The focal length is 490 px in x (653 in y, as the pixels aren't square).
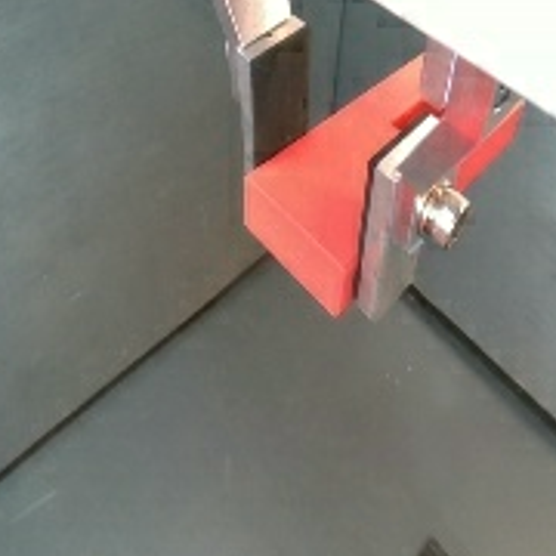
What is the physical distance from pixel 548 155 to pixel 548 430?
142 millimetres

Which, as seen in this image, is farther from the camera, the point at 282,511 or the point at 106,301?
the point at 106,301

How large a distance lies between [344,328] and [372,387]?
43mm

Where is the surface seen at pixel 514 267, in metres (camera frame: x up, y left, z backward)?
(0.006, -0.166, -0.335)

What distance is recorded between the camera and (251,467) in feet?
1.030

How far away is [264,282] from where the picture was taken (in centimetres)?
39.4

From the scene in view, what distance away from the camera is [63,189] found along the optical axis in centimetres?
32.8

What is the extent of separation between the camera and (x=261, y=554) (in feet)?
0.936

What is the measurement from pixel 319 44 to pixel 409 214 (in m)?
0.336

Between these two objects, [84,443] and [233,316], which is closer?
[84,443]

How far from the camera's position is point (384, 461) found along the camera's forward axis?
0.312 meters

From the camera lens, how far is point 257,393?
0.342 meters

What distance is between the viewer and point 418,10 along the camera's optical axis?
0.266 feet

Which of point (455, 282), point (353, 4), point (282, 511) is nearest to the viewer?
point (282, 511)

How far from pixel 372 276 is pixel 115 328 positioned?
0.261 m

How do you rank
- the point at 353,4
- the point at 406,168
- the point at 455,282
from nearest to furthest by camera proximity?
1. the point at 406,168
2. the point at 455,282
3. the point at 353,4

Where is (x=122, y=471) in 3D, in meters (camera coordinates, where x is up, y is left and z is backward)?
(-0.096, 0.103, -0.316)

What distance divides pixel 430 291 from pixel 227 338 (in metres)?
0.157

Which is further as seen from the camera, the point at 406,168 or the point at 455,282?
the point at 455,282

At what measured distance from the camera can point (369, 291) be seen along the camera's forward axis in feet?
0.419

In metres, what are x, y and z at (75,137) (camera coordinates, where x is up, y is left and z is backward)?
(0.070, 0.135, -0.332)

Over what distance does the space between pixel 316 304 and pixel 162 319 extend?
0.118m

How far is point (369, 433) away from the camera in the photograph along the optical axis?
12.73 inches
